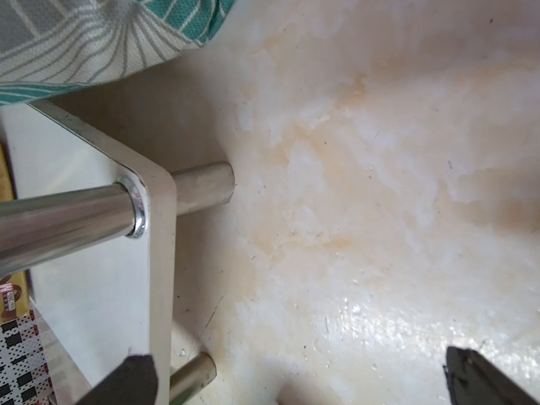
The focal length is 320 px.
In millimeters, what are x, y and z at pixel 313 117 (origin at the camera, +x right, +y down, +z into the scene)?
(24, -42, 166)

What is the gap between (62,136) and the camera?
0.694 ft

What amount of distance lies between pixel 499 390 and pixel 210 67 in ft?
0.674

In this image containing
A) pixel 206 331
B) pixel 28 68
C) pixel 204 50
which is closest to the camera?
pixel 28 68

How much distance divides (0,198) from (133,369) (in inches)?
11.23

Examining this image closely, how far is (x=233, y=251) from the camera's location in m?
0.231

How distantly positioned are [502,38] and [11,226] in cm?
20.0

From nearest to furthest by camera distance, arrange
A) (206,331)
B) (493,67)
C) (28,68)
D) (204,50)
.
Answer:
(493,67) < (28,68) < (204,50) < (206,331)

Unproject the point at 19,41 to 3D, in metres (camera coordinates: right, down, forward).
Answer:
(-0.096, -0.058, 0.132)

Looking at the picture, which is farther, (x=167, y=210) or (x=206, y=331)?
(x=206, y=331)

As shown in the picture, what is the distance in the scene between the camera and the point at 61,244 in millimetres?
146

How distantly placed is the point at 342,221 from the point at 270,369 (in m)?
0.126

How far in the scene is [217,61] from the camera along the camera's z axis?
0.203 meters

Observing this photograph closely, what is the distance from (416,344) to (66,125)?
0.233m

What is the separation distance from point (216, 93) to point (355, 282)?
0.139m

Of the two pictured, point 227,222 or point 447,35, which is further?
point 227,222

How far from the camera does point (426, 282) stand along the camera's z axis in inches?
5.66

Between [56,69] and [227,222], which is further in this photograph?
[227,222]

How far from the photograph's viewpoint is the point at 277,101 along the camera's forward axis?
18.0 centimetres

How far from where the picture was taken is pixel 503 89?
110 millimetres

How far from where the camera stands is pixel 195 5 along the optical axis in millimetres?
166

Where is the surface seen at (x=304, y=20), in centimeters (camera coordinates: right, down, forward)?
(1.8, -8.6, 15.8)

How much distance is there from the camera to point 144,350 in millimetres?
202
